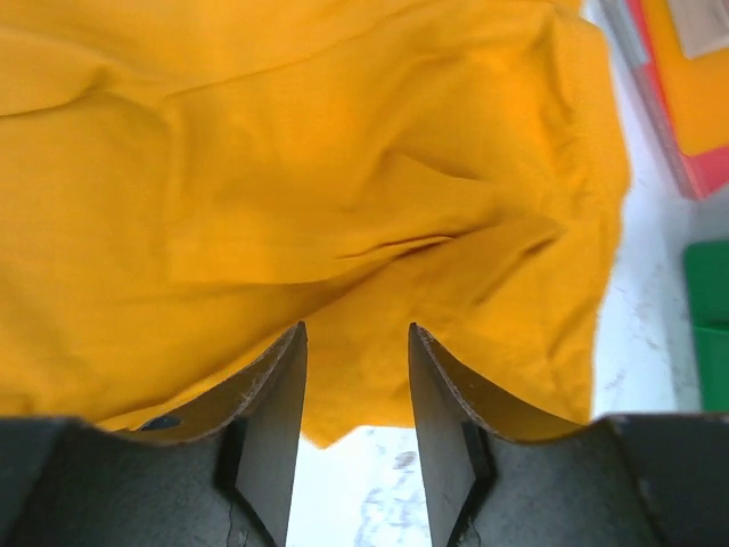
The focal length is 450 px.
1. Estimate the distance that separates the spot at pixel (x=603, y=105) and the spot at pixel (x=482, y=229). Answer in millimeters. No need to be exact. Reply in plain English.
Measured point to point, the spot at pixel (x=603, y=105) and the spot at pixel (x=482, y=229) are 98 millimetres apart.
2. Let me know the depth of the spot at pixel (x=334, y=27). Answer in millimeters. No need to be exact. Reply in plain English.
In this image, the depth of the spot at pixel (x=334, y=27) is roughly 214 millimetres.
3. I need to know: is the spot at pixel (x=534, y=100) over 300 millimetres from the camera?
no
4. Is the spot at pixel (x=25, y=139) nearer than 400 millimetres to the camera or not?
yes
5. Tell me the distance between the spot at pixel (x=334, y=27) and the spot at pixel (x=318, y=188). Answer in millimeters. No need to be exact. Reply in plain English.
The distance separating the spot at pixel (x=334, y=27) and the spot at pixel (x=318, y=188) is roughly 78 millimetres.
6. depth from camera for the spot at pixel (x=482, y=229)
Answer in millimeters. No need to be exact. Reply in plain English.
The spot at pixel (x=482, y=229) appears at a camera distance of 239 millimetres.
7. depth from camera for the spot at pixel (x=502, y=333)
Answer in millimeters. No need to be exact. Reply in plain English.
From the lens, the spot at pixel (x=502, y=333) is about 247 millimetres away.
